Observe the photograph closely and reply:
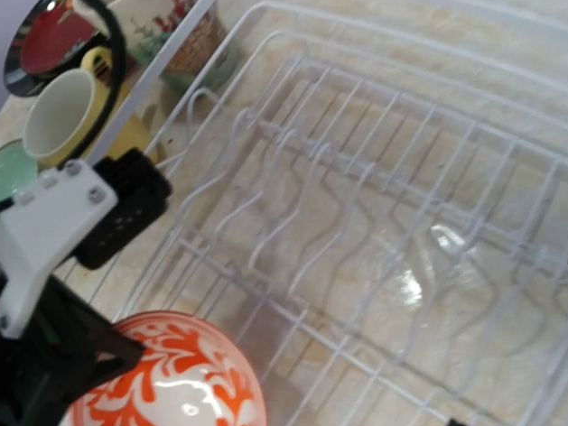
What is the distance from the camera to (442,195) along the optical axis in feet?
1.001

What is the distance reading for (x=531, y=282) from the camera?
0.866 ft

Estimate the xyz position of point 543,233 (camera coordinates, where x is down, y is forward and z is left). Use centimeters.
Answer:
(1.3, 27.0, -16.5)

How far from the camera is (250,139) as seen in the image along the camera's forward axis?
15.12 inches

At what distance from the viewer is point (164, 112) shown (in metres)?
0.437

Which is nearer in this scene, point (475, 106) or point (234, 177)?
point (475, 106)

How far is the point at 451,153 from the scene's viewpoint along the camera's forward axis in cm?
31.3

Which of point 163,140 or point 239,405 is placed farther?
point 163,140

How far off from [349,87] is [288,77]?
0.194 feet

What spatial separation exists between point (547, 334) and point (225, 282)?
8.87 inches

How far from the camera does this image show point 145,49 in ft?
1.144

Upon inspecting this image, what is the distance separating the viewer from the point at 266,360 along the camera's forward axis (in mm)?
311

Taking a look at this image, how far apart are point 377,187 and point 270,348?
137 millimetres

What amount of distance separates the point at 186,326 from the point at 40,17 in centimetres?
47.4

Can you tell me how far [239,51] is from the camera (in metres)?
0.427

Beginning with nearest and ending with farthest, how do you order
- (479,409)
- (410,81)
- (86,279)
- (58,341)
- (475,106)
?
(58,341) → (479,409) → (475,106) → (410,81) → (86,279)

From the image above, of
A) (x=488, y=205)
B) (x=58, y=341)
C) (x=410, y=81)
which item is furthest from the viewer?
(x=410, y=81)

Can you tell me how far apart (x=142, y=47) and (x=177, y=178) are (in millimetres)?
116

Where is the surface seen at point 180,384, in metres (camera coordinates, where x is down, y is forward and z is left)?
(0.106, 0.271, 0.064)

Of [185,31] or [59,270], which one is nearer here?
[185,31]

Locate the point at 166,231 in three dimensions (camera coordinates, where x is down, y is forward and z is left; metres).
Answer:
(0.016, 0.384, 0.100)

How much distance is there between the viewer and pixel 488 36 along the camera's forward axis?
331mm

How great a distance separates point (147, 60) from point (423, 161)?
0.237 meters
